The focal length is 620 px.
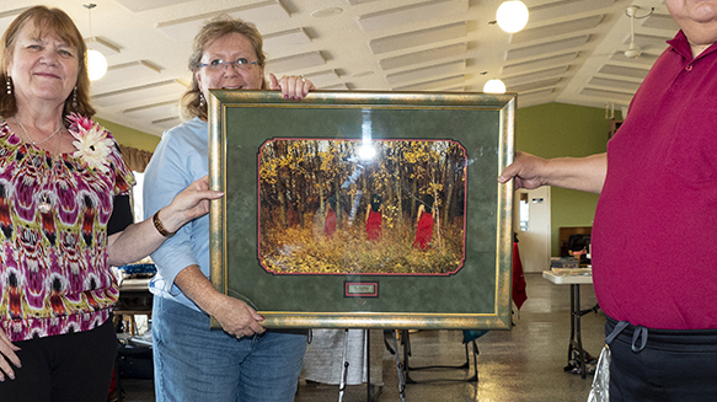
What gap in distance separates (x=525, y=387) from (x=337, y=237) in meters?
3.38

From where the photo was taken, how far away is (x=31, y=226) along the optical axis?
1.51 meters

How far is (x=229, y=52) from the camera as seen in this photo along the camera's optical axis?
1758 millimetres

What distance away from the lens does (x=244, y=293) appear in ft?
5.33

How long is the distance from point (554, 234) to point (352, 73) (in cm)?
851

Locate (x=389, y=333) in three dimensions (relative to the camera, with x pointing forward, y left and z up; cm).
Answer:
(549, -27, -116)

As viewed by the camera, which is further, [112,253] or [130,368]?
[130,368]

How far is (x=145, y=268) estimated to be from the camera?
190 inches

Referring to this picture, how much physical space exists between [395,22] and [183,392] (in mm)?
6413

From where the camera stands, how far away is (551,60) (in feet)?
38.4

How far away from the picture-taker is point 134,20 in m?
6.19

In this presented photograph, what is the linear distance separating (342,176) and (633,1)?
8719mm

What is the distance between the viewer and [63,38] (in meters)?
1.60

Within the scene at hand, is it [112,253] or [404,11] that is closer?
[112,253]

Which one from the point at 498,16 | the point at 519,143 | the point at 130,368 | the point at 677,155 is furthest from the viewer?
the point at 519,143

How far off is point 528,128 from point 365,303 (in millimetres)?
15144

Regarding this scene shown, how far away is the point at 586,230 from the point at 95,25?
1253 cm

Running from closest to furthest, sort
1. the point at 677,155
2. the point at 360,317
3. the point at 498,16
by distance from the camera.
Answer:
1. the point at 677,155
2. the point at 360,317
3. the point at 498,16

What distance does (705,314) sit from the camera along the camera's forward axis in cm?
112

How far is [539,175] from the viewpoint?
164 cm

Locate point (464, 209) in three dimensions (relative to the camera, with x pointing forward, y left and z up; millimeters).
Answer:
(1572, -270, -22)

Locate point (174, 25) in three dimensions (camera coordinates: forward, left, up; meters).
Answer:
(6.35, 1.83, 1.76)

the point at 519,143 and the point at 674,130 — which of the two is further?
the point at 519,143
